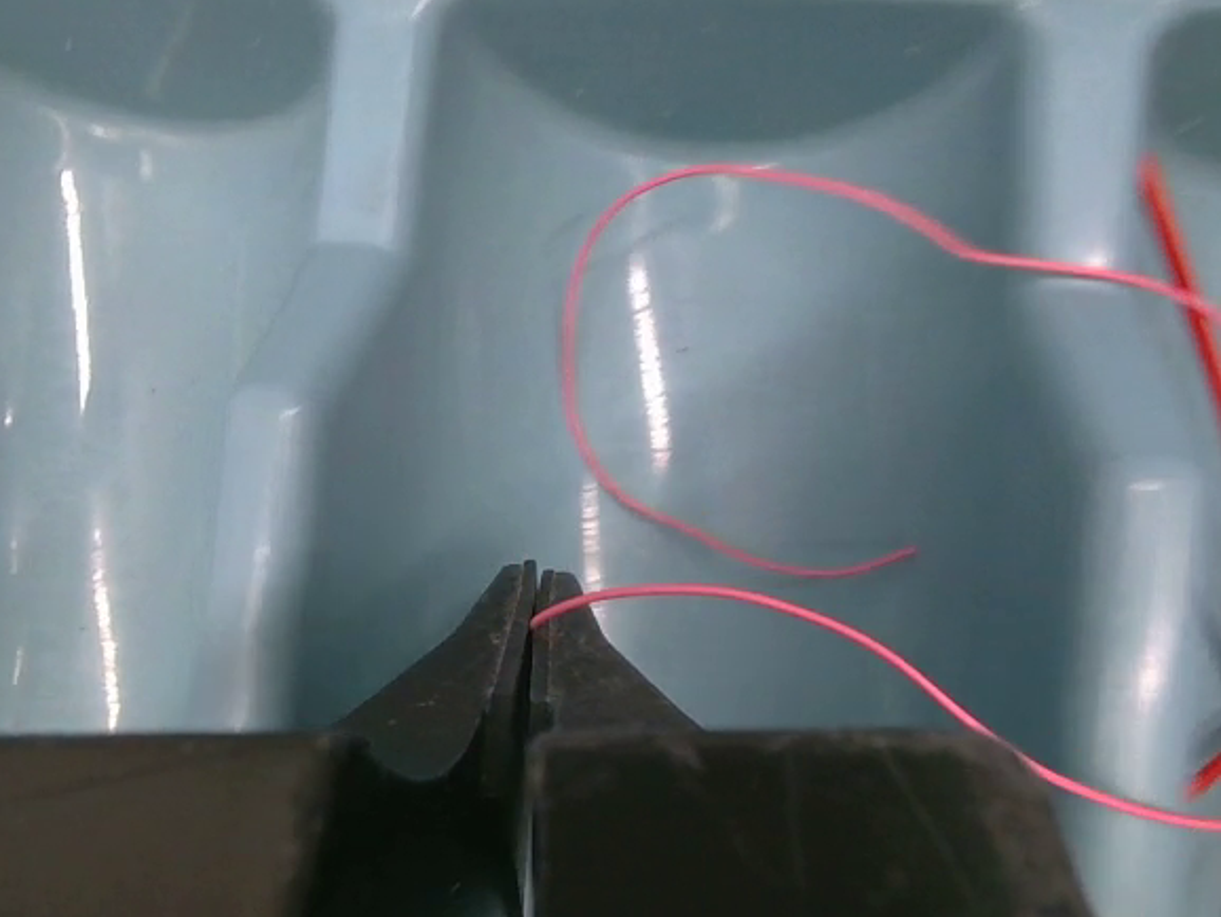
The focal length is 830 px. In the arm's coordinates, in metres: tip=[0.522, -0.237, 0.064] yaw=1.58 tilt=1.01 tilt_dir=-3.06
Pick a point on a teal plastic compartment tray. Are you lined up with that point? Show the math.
Teal plastic compartment tray: pixel (235, 239)
Going straight down, the gripper lands at: (558, 584)
Gap right in the picture ≈ -0.073 m
Gap up in the picture ≈ 0.079 m
Picture right, in the arm's axes = (cos(yaw), sin(yaw)) = (cos(1.58), sin(1.58)) = (-0.009, 1.000)
Picture up, in the arm's axes = (-sin(yaw), cos(yaw)) = (-1.000, -0.009)
Move = gap right × picture right + gap up × picture up = -0.073 × (-0.009, 1.000) + 0.079 × (-1.000, -0.009) = (-0.078, -0.074) m
Target = tip + move = (0.522, -0.237) + (-0.078, -0.074) = (0.444, -0.311) m
Distance to move = √((-0.078)² + (-0.074)²) = 0.108 m
Lined up (within 0.02 m)? 0.108 ≥ 0.02, so no
